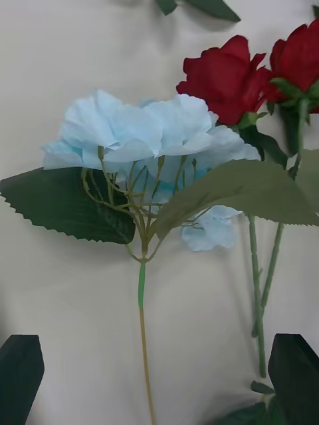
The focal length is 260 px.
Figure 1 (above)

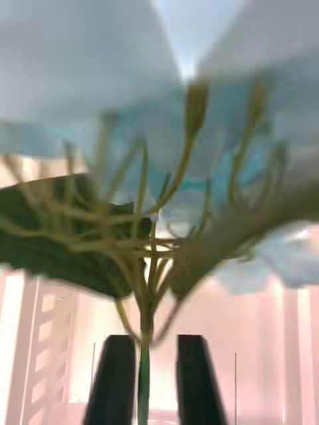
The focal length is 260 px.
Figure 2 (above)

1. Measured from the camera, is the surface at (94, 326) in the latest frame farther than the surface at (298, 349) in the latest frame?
Yes
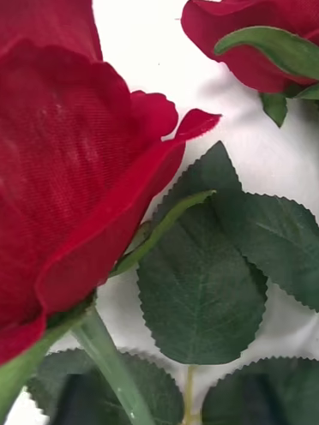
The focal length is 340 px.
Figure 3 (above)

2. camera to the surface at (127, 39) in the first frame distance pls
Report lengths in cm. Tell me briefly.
Depth: 25.2 cm.
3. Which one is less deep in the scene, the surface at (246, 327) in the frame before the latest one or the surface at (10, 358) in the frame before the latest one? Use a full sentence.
It looks like the surface at (10, 358) in the frame before the latest one is nearer.
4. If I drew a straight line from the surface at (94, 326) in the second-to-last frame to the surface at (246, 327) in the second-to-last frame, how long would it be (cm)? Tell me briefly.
About 17.2 cm.
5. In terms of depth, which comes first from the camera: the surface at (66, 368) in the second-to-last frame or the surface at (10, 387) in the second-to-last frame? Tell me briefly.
That's the surface at (10, 387) in the second-to-last frame.
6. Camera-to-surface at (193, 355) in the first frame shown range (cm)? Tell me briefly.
Depth: 24.4 cm.
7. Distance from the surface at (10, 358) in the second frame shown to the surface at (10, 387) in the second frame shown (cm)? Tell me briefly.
About 2.1 cm apart.
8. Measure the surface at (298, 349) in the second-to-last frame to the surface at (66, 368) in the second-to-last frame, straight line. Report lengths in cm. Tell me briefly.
Approximately 24.7 cm.
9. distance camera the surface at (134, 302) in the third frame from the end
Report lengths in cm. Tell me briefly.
Somewhere near 23.1 cm.
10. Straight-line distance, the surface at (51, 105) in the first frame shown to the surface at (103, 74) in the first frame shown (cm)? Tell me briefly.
Just about 5.8 cm.
